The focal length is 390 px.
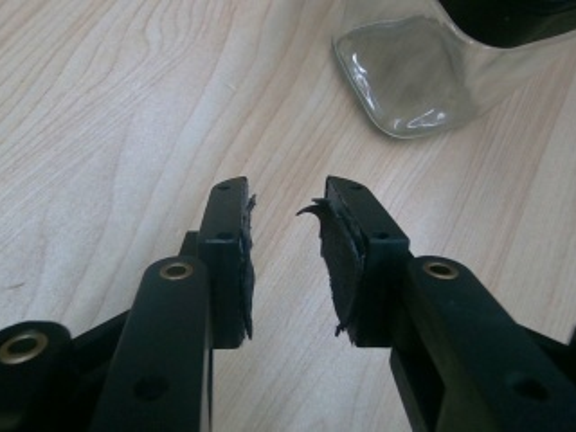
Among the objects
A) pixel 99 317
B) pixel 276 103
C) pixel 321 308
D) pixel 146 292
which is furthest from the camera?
pixel 276 103

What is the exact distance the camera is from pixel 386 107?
0.654ft

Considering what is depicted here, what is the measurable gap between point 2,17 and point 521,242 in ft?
0.874

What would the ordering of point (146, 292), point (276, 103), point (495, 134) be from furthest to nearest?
point (495, 134) > point (276, 103) > point (146, 292)

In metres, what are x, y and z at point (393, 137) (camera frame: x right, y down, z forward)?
(0.052, -0.039, 0.199)

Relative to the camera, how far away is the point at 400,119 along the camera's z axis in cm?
19.8

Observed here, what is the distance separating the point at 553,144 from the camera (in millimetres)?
222

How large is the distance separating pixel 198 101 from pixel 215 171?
36mm

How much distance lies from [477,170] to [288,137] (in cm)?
9.8

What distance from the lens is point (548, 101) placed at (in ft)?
0.764

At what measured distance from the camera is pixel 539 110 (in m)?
0.228

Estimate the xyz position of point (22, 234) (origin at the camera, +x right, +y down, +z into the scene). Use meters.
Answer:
(-0.102, 0.007, 0.142)

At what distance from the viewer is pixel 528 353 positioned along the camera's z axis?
58 millimetres

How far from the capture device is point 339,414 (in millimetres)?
150

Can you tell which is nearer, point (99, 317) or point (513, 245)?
point (99, 317)

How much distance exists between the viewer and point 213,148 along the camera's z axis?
173 millimetres

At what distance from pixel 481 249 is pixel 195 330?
0.167 m

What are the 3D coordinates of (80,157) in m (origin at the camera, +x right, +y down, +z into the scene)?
(-0.087, -0.025, 0.157)

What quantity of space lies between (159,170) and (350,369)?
11.4 centimetres

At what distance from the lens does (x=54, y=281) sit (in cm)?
14.0

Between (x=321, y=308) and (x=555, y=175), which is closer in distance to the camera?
(x=321, y=308)

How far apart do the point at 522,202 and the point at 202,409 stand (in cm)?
20.4

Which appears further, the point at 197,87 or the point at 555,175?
the point at 555,175
